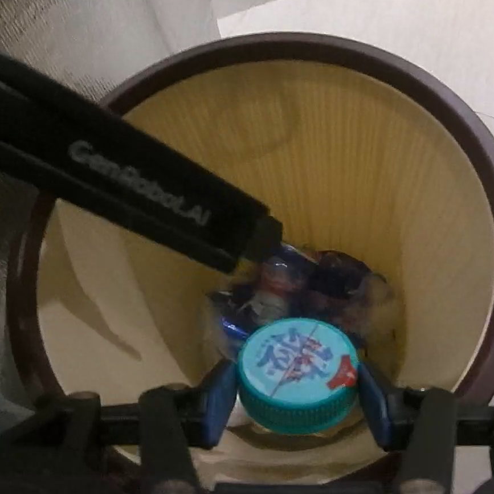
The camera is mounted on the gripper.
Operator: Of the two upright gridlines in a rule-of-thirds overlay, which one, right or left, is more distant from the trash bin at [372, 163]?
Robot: left
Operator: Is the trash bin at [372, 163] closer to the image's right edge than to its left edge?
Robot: yes
